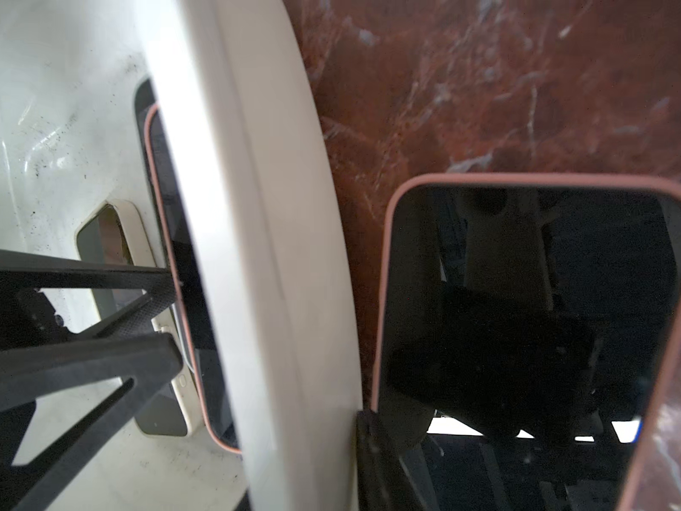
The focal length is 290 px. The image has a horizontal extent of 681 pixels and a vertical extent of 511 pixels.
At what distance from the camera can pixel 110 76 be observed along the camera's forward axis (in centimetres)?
16.0

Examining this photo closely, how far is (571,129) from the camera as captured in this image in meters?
0.081

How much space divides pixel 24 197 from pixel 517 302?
0.387m

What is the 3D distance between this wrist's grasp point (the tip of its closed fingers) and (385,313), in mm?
39

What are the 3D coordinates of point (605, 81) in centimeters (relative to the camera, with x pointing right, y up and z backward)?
(6.7, 4.1, -7.6)

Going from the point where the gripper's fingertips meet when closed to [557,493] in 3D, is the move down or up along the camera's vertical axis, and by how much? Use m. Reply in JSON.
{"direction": "down", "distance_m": 0.018}

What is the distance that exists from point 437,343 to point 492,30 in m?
0.091

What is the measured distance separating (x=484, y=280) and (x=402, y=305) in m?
0.028

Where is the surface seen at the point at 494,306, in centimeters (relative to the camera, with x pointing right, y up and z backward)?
(4.8, -1.5, -9.2)

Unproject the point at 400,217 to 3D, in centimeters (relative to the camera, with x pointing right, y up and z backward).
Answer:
(2.0, 1.2, -9.9)

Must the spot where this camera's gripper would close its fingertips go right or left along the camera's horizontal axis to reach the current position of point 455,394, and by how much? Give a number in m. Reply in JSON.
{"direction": "right", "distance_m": 0.044}

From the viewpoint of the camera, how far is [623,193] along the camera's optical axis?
0.074 m

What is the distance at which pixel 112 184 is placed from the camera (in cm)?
18.6

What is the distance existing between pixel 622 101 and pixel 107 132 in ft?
0.797

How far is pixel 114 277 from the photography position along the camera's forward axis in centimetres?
13.1

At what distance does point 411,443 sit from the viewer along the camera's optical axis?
0.114m

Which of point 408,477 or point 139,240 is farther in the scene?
point 139,240

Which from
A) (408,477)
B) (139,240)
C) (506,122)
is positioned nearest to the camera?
(408,477)

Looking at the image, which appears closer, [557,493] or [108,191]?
[557,493]

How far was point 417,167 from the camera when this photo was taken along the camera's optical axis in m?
0.100

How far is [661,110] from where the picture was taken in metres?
0.073

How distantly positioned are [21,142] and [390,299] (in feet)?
1.085

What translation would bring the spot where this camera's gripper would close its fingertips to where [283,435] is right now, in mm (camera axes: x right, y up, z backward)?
(-6, 21, 44)

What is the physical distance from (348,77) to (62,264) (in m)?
0.146

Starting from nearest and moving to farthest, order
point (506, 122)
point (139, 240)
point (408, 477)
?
point (408, 477), point (506, 122), point (139, 240)

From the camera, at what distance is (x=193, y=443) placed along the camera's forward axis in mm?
194

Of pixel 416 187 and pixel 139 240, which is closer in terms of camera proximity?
pixel 416 187
